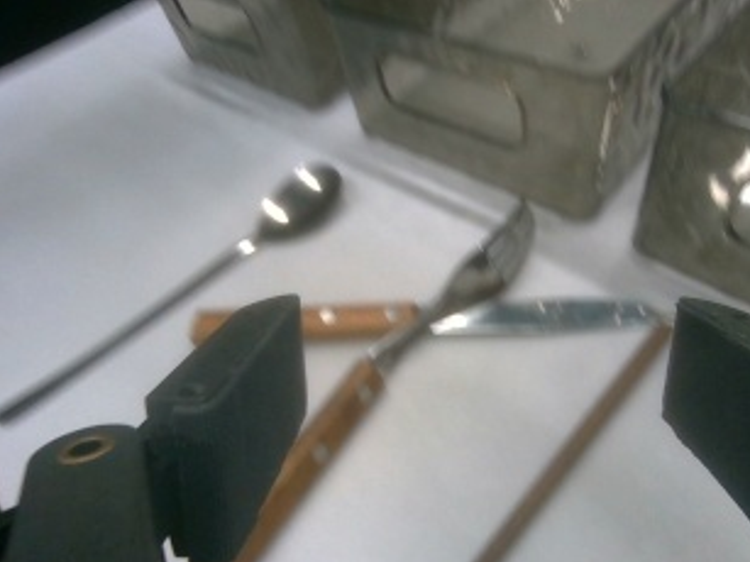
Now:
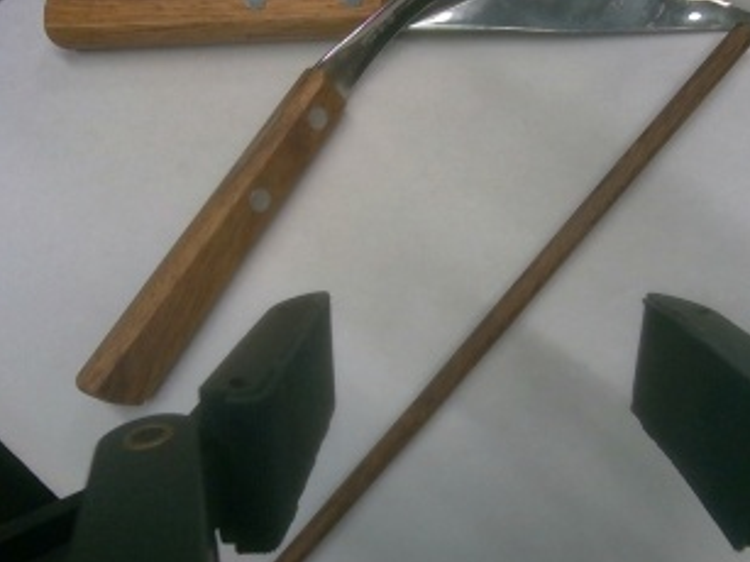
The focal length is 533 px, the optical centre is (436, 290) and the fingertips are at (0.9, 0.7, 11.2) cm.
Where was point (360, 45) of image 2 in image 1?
[396, 341]
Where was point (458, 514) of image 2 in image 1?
out of view
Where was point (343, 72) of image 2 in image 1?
[383, 359]
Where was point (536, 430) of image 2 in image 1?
out of view
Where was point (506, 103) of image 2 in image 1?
[500, 382]
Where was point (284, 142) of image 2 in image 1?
[340, 411]
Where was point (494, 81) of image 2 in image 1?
[491, 366]
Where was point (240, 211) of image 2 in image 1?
[305, 461]
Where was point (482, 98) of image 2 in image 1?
[482, 379]
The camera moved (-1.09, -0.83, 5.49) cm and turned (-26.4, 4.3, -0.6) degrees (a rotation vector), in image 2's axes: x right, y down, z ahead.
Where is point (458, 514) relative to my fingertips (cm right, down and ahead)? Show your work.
Match in image 1: out of view, so can't triangulate
Depth by eye: about 12.9 cm
Right of the camera = (x - centre x) * depth / focal length = (458 - 436) * 12.9 / 533 = 0.5 cm
Down from the camera = (y - centre y) * depth / focal length = (514 - 290) * 12.9 / 533 = 5.4 cm
Offset = (right, down, depth) - fingertips = (0.5, 5.4, 12.9) - (0.9, 0.7, 11.2) = (-0.4, 4.7, 1.7) cm
Is that point where the fingertips would close? no
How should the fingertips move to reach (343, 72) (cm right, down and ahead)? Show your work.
Match in image 1: (383, 359)
Lens distortion: small, but the point shifts too little to triangulate reliably
Depth by eye: about 14.3 cm
Right of the camera = (x - centre x) * depth / focal length = (343 - 436) * 14.3 / 533 = -2.5 cm
Down from the camera = (y - centre y) * depth / focal length = (72 - 290) * 14.3 / 533 = -5.8 cm
Offset = (right, down, depth) - fingertips = (-2.5, -5.8, 14.3) - (0.9, 0.7, 11.2) = (-3.4, -6.5, 3.1) cm
Is that point where the fingertips would close? no
